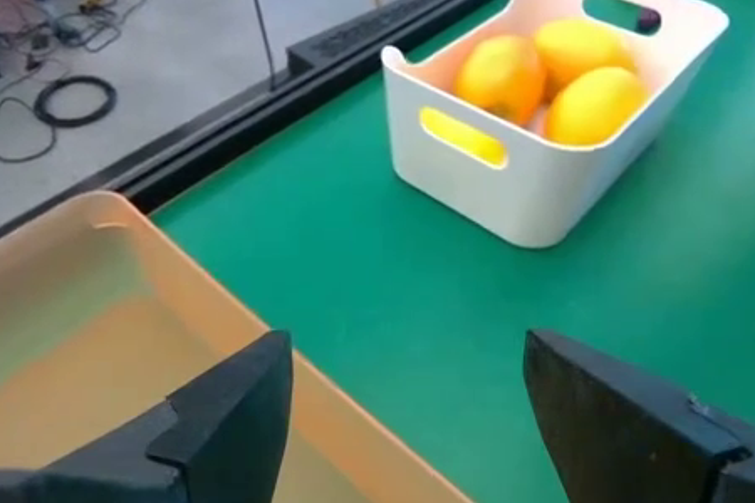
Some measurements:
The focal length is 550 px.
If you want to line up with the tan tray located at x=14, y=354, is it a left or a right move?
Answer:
My answer: left.
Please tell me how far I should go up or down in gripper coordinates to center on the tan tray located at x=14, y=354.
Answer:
The gripper should go 3.0 in down.
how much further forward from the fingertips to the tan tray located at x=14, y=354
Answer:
5.4 in.
